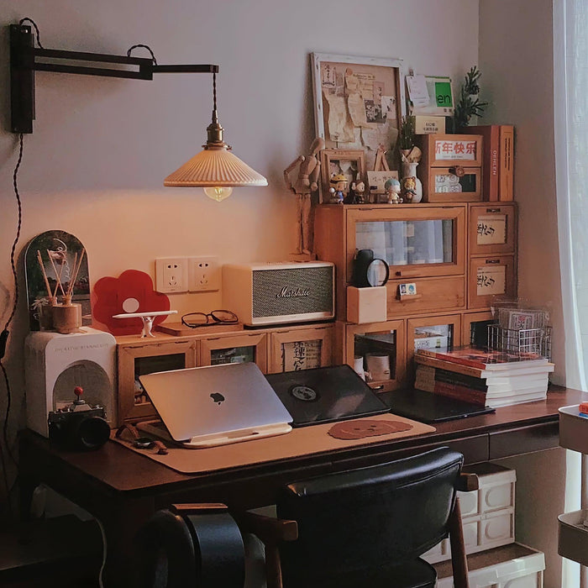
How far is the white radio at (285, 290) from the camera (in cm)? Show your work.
Edges: (222, 296), (334, 292)
Actual span ≈ 34.0 cm
Apparent span = √((334 − 222)² + (296 − 292)²) = 112 px
Focal length ≈ 870 px
Distance = focal length × actual span ÷ apparent span = 870 × 34.0 ÷ 112 = 264.1 cm
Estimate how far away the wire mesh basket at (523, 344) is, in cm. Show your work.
Edges: (487, 339), (550, 343)
Actual span ≈ 20.8 cm
Apparent span = √((550 − 487)² + (343 − 339)²) = 63 px
Distance = focal length × actual span ÷ apparent span = 870 × 20.8 ÷ 63 = 287.2 cm
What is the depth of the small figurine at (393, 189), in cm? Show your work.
Edges: (392, 178), (393, 204)
Actual span ≈ 8.3 cm
Apparent span = √((393 − 392)² + (204 − 178)²) = 26 px
Distance = focal length × actual span ÷ apparent span = 870 × 8.3 ÷ 26 = 277.7 cm
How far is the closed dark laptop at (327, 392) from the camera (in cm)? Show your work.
Edges: (266, 376), (388, 410)
Actual span ≈ 36.9 cm
Apparent span = √((388 − 266)² + (410 − 376)²) = 127 px
Distance = focal length × actual span ÷ apparent span = 870 × 36.9 ÷ 127 = 252.8 cm
